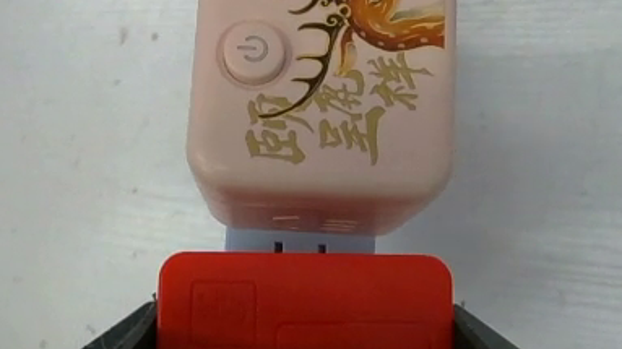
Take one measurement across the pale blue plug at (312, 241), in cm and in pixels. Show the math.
Actual size ≈ 3.9 cm
Opposite edges: (226, 239), (374, 243)
Apparent size = sqrt((374 - 226)^2 + (243 - 239)^2) = 148 px
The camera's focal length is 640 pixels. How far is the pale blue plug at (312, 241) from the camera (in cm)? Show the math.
Distance from the camera = focal length * actual size / apparent size = 640 * 3.9 / 148 = 16.9 cm
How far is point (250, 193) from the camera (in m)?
0.129
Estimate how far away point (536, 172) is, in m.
0.244
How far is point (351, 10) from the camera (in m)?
0.129
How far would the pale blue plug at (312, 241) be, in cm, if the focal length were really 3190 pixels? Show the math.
Distance from the camera = focal length * actual size / apparent size = 3190 * 3.9 / 148 = 84.1 cm
